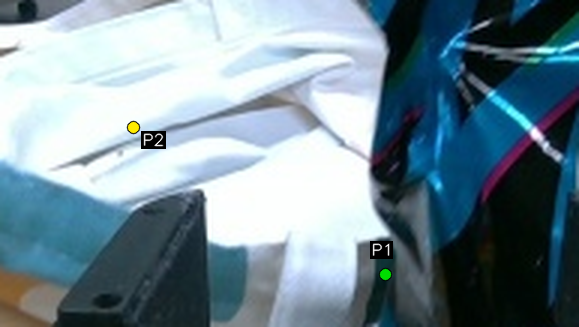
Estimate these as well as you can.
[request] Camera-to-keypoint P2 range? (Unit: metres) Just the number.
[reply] 0.369
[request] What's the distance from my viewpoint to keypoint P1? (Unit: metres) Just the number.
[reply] 0.218
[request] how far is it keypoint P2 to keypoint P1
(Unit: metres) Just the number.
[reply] 0.201
